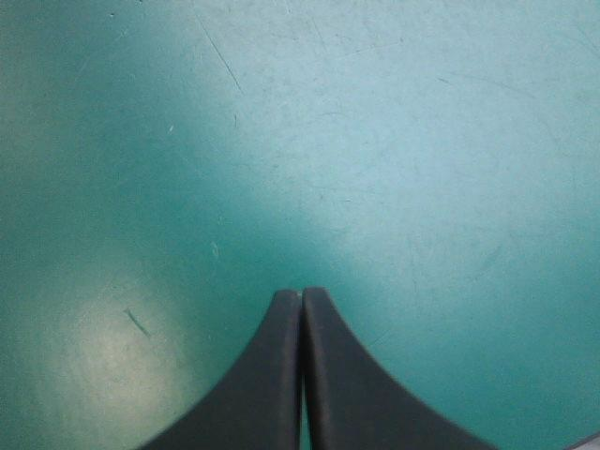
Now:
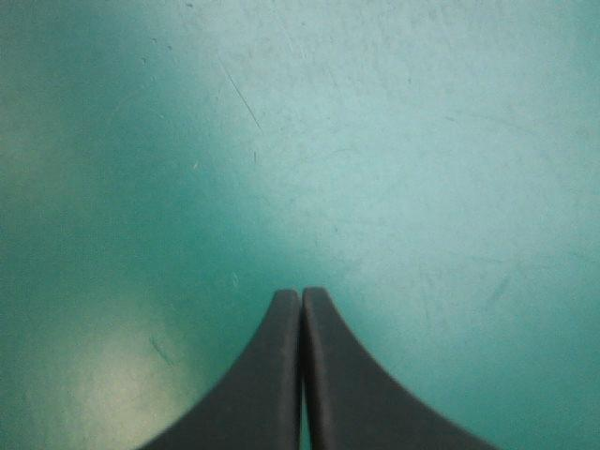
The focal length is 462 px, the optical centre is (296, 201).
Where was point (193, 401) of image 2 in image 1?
[172, 374]
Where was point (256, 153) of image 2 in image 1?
[237, 115]
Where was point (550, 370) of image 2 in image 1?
[540, 341]
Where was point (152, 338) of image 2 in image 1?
[128, 310]
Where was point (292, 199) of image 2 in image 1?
[276, 165]
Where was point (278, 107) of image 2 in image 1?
[261, 66]
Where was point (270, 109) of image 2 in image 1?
[252, 68]
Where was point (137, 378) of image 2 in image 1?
[113, 350]
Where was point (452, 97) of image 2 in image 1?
[446, 56]
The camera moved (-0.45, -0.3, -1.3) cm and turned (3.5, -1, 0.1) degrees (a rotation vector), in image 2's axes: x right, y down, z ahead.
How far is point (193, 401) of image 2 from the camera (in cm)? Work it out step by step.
In image 1: (172, 374)
Lens distortion: small
With the camera's turn undone = (172, 374) rotated by (-3.5, 1, -0.1) degrees = (178, 406)
Parallax in x = 178 - 193 = -15 px
Pixels from centre = 178 - 296 = -118 px
Depth = (focal length * move right - pixels from centre * move ahead) / parallax = (462 * (-0.45) - (-118) * (-1.3)) / (-15) = (-207.9 - 153.4) / (-15) = -361.3 / (-15) = 24.1 cm
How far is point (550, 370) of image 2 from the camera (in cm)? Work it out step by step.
In image 1: (540, 341)
Lens distortion: small
With the camera's turn undone = (540, 341) rotated by (-3.5, 1, -0.1) degrees = (556, 374)
Parallax in x = 556 - 550 = 6 px, too small to triangulate
Depth ≈ 24.0 cm
